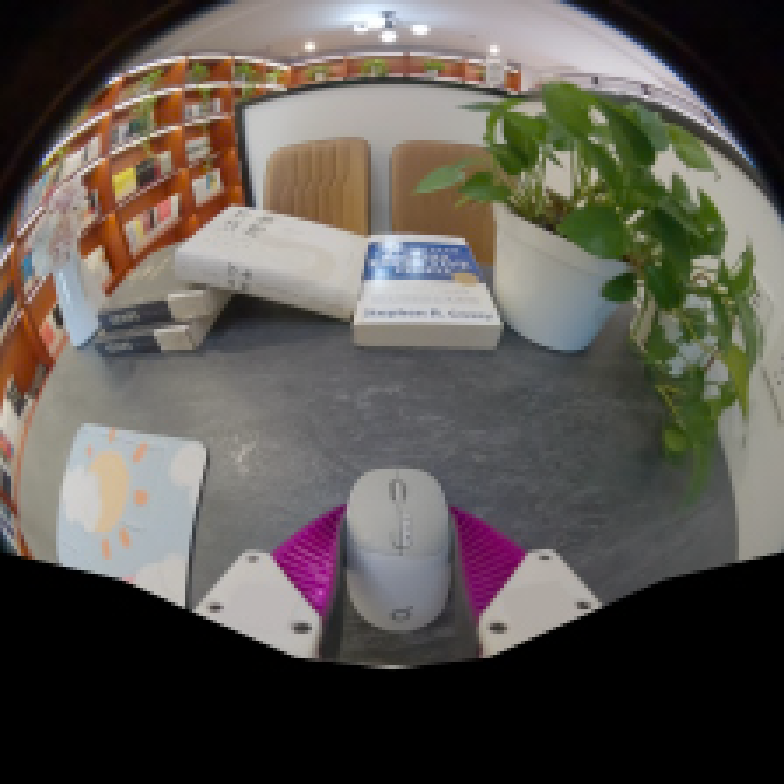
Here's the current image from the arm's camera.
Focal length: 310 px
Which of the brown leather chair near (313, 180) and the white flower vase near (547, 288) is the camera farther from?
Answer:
The brown leather chair.
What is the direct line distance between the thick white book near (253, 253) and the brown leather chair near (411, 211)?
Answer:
63.3 cm.
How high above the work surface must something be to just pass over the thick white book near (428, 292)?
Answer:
3.2 cm.
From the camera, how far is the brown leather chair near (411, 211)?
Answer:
75.3 cm.
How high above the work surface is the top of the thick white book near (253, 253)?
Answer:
10.7 cm.
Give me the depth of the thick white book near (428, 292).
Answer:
30.3 cm.
